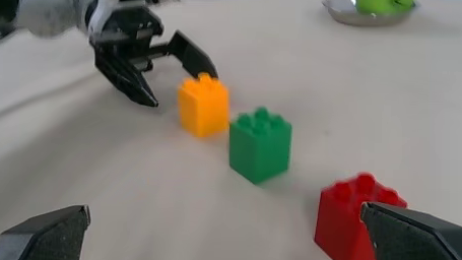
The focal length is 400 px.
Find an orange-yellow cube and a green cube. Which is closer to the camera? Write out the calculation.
Orange-yellow cube: pixel (204, 109), depth ≈ 32.1 cm
Green cube: pixel (260, 134), depth ≈ 26.2 cm
Depths: 26.2 < 32.1
Closer: green cube
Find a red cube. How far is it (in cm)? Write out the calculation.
Position in the image: (341, 234)
Endpoints: (330, 256), (374, 180)
Apparent size = √((374 - 330)² + (256 - 180)²) = 88 px
Physical size ≈ 4.7 cm
Depth = focal length · physical size / apparent size = 400 · 4.7 / 88 = 21.4 cm
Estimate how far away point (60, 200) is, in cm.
27.9
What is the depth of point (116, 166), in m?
0.312
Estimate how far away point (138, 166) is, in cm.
31.0
